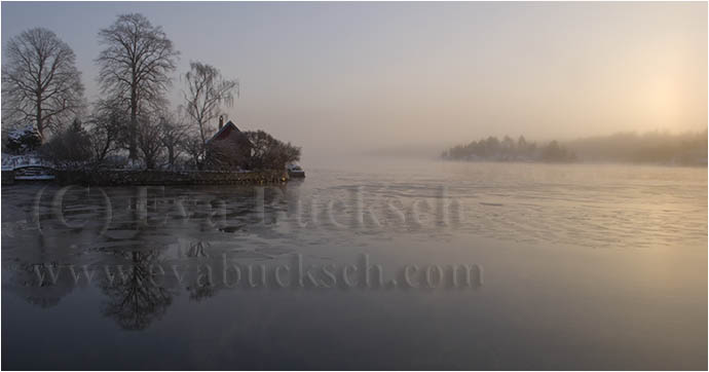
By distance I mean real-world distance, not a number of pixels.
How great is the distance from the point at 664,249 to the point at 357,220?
26.0 feet

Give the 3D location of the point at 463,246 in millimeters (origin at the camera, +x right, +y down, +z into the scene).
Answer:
(2495, 1370, 10664)

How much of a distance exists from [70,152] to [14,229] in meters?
17.3

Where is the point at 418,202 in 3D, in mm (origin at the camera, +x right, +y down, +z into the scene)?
(2765, 730, 20141)

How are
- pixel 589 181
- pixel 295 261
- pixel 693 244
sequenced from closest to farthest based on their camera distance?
pixel 295 261, pixel 693 244, pixel 589 181

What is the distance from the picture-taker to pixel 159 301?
20.8ft

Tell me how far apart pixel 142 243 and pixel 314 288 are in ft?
16.3

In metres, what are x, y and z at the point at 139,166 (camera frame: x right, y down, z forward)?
(-12.80, -1.13, 27.81)

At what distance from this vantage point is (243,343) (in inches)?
198

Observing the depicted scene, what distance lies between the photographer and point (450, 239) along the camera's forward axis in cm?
1138

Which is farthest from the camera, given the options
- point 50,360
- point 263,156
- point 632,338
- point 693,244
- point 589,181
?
point 589,181

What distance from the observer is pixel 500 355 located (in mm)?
4918

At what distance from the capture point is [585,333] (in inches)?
220

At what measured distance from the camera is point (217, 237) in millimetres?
10922

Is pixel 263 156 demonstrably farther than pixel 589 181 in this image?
No

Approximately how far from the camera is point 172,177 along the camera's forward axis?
27.0 m

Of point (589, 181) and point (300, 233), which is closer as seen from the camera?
point (300, 233)

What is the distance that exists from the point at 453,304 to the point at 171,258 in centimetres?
534

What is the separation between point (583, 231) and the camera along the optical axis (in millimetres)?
13031

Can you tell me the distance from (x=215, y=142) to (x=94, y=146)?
7342 mm

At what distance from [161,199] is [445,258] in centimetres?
1336

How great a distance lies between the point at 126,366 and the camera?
4496 mm

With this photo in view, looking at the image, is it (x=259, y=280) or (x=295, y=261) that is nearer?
(x=259, y=280)
